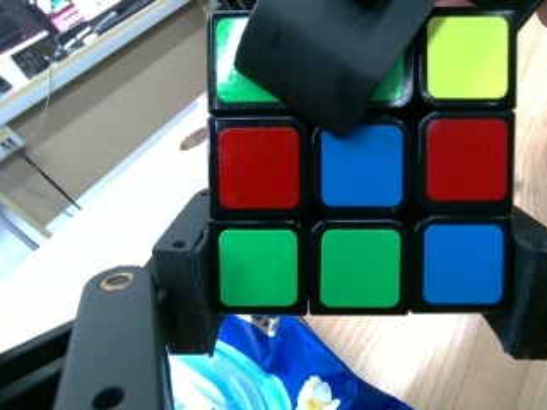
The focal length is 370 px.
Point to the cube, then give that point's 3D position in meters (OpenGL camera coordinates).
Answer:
(359, 212), at (0.016, -0.001, -0.067)

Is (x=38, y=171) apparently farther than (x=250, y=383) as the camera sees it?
Yes

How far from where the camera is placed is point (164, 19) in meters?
1.675

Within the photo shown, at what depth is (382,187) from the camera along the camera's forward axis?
2.59 inches

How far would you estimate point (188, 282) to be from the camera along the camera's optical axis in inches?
2.74

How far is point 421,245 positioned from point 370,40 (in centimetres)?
3.7

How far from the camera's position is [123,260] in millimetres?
338

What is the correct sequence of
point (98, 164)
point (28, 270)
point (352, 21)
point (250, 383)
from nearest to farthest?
1. point (352, 21)
2. point (250, 383)
3. point (28, 270)
4. point (98, 164)

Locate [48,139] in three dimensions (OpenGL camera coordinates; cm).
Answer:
(-82.4, 24.3, -143.8)

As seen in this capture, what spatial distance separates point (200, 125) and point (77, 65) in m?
1.240

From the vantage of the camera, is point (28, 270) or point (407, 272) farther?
point (28, 270)

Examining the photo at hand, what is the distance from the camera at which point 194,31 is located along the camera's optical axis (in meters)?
1.766

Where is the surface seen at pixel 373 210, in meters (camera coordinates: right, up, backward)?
(0.018, -0.001, -0.067)

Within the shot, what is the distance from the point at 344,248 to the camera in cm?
6.8

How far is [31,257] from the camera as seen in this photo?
1.446 feet

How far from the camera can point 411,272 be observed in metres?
0.068

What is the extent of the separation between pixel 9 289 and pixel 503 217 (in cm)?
46.9

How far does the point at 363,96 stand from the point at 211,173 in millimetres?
30
